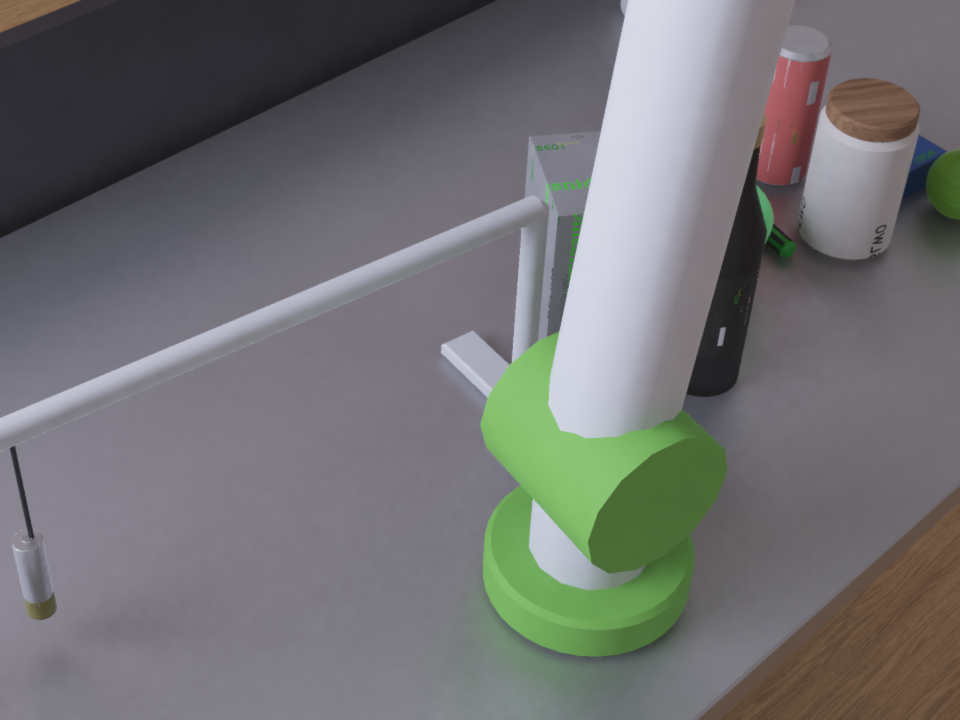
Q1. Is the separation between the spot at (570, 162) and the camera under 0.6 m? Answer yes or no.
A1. No

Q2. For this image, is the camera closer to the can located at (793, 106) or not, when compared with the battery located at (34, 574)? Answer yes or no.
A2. No

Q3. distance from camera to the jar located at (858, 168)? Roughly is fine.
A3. 1.30 m

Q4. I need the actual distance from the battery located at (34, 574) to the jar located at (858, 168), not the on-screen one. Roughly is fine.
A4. 0.70 m

